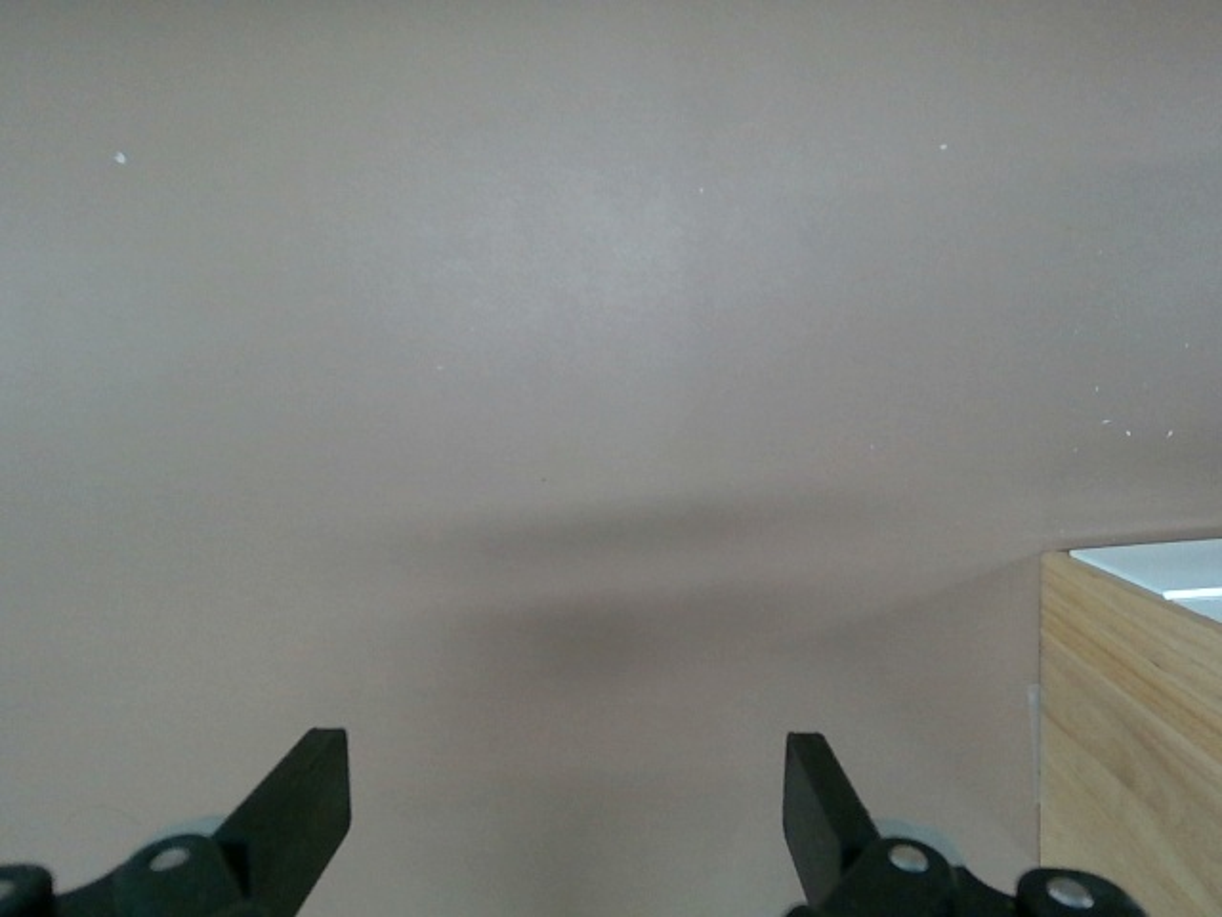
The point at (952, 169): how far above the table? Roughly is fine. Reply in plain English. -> It's 0 millimeters up.
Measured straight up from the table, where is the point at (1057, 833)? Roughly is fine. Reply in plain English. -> It's 23 millimeters up.
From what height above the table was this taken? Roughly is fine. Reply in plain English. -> The camera is at 525 millimeters.
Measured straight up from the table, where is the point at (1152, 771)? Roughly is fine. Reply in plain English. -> It's 114 millimeters up.
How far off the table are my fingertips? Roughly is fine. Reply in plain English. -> I'd estimate 372 millimeters.
